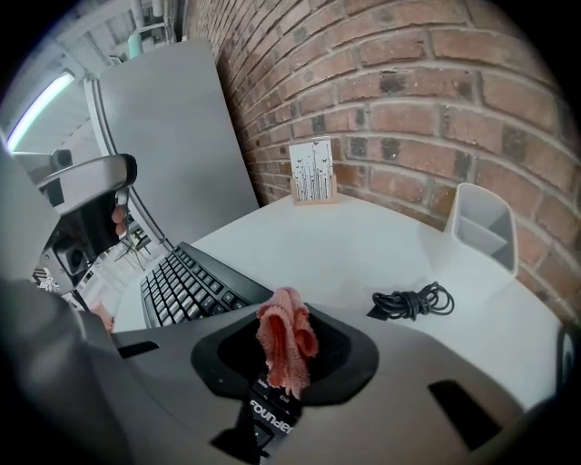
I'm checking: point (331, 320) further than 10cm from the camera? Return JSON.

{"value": false}

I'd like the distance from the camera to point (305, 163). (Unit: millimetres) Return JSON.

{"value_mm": 277}

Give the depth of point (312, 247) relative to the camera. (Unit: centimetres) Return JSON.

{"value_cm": 20.1}

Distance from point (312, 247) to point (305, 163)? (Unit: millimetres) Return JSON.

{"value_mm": 190}

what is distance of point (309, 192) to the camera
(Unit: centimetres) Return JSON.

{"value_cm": 30.2}

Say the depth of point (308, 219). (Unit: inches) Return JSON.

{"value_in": 10.4}

